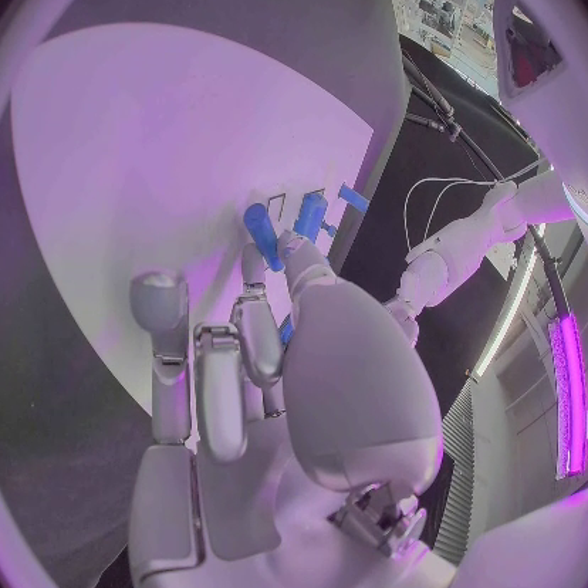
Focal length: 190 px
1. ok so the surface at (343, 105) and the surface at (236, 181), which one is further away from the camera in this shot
the surface at (343, 105)
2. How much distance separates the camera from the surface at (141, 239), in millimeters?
65 mm
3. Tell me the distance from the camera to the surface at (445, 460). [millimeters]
871 mm
